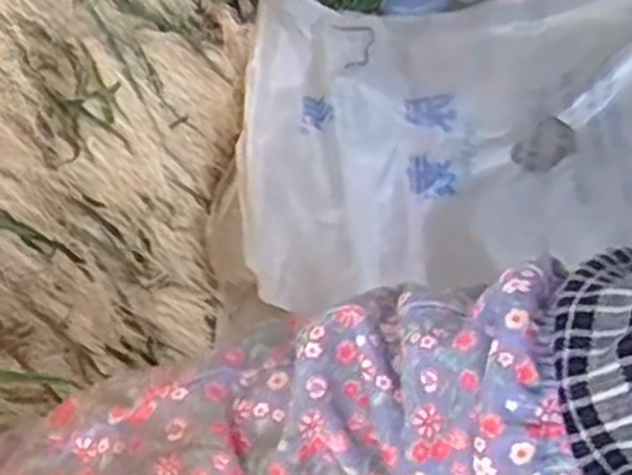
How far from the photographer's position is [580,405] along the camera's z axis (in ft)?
0.876

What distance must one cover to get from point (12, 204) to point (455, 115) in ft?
2.282

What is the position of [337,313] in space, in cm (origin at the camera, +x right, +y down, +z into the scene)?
(0.9, 3.0, 33.7)

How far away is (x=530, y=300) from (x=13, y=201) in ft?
1.736

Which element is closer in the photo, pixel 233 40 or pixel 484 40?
pixel 233 40

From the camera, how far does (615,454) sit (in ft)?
0.870

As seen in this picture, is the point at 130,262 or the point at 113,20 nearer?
the point at 130,262

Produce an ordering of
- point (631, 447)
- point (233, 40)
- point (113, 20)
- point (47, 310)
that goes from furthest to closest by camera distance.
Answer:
1. point (233, 40)
2. point (113, 20)
3. point (47, 310)
4. point (631, 447)

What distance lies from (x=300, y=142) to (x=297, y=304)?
0.782 ft

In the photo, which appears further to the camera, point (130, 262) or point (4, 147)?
point (130, 262)

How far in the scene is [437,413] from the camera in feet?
0.992

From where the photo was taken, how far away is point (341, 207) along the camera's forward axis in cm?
111.3

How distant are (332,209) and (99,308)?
409 mm

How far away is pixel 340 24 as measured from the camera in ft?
4.573

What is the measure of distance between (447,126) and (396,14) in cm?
29.6

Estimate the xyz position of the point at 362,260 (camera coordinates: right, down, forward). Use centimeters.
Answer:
(6.1, 3.1, 108.6)

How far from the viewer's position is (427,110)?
1230 millimetres

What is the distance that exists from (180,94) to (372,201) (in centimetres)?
28.4

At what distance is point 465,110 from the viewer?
1.245 metres

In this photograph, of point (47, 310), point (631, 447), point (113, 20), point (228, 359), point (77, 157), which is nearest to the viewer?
point (631, 447)

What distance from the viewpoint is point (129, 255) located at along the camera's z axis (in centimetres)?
86.5

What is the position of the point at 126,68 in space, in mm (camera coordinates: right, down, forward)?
(-200, -178, 938)

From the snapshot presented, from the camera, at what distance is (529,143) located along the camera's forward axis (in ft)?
3.951
